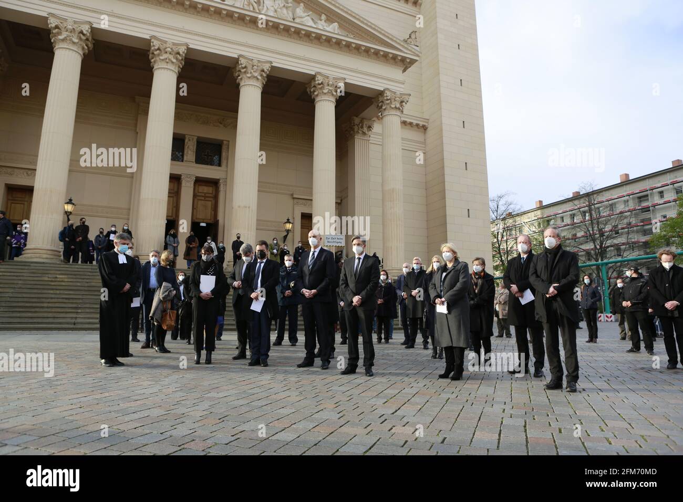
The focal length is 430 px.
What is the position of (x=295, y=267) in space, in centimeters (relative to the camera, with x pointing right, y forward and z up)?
(-155, 1435, -53)

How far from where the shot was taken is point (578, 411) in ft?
14.5

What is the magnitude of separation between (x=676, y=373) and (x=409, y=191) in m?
22.7

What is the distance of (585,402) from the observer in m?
4.88

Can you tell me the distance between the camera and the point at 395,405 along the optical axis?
15.2 ft

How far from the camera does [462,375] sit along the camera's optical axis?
22.4 feet

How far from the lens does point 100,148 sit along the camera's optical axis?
2400 cm

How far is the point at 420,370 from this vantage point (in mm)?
7320

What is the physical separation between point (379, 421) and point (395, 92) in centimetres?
2283

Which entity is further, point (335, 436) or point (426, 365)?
point (426, 365)

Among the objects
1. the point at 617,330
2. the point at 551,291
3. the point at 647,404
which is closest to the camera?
the point at 647,404

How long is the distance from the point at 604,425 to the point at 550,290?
7.21 feet

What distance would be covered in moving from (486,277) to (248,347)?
5.88m

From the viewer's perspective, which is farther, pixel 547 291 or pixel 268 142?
pixel 268 142

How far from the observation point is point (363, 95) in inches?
1006

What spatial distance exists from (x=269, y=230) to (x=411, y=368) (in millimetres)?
20737

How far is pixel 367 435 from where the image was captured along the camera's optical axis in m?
3.48

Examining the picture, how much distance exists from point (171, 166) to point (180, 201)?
212cm

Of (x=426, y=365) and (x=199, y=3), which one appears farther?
(x=199, y=3)

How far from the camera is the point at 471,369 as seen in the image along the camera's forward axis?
25.0ft

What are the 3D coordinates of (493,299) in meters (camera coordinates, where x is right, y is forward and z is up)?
(2.93, 8.30, -0.94)

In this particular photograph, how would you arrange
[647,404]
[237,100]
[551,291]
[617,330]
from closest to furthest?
[647,404] → [551,291] → [617,330] → [237,100]

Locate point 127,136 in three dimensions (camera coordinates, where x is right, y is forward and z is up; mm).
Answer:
(-12216, 24688, 6536)
